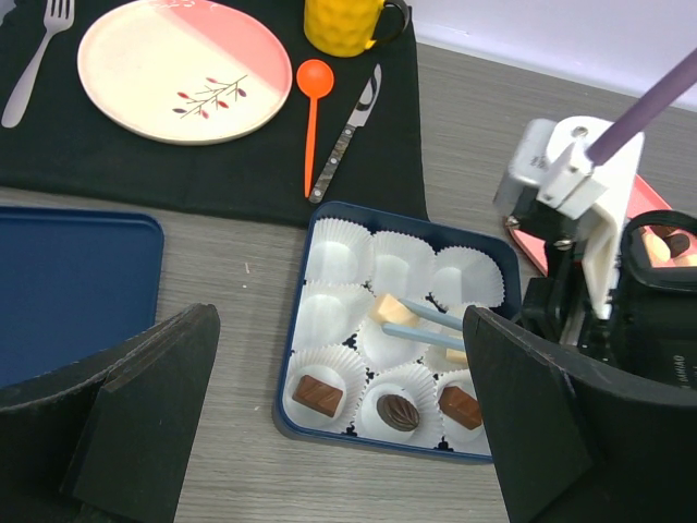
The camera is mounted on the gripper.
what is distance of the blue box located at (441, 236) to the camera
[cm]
The blue box located at (441, 236) sits about 38.4 cm away.

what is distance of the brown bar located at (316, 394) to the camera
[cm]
The brown bar located at (316, 394) sits about 32.2 cm away.

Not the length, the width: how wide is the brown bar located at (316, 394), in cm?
Just about 2.1 cm.

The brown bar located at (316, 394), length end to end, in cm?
It comes to about 3.4 cm.

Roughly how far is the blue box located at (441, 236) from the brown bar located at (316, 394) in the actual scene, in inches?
That's roughly 6.9 in.

